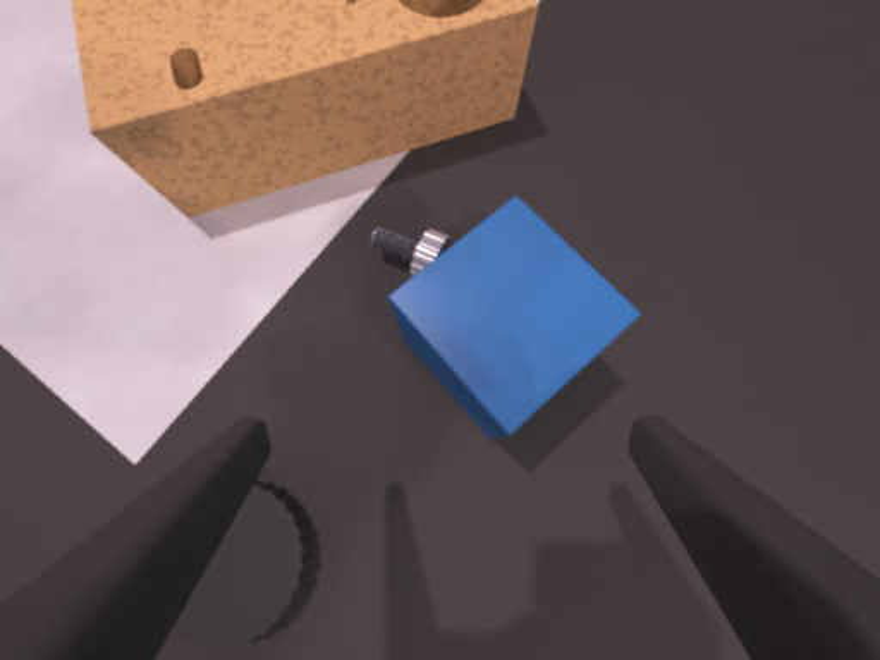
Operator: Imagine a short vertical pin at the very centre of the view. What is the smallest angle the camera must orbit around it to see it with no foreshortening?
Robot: 74°.
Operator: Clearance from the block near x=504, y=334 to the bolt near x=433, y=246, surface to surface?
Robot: 0.9 cm.
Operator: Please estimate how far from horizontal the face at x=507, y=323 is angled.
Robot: 0°.
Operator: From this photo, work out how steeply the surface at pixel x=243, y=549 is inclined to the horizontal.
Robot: 0°.
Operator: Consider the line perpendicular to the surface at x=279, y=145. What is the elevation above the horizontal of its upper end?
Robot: 0°.
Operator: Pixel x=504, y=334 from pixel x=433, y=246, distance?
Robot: 6.1 cm.
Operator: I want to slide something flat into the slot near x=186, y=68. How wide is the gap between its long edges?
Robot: 1.1 cm.
